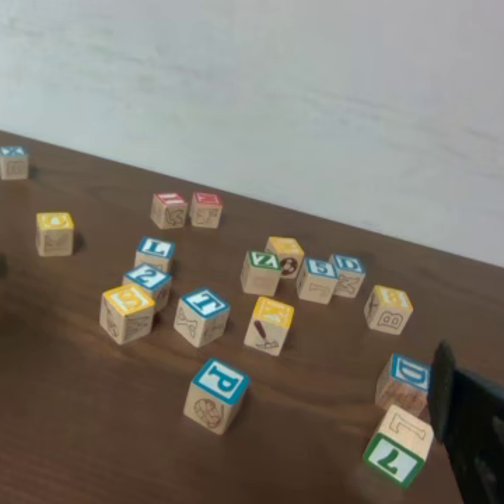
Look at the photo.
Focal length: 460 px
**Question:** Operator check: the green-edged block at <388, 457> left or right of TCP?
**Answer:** right

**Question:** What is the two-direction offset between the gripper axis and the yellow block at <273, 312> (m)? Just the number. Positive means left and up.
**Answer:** -0.058, -0.124

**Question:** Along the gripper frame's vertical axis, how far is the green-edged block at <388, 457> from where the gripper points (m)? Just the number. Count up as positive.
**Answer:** -0.166

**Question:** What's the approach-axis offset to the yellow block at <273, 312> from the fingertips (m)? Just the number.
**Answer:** 0.237

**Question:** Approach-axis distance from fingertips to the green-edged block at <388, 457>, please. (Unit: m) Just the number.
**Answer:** 0.134

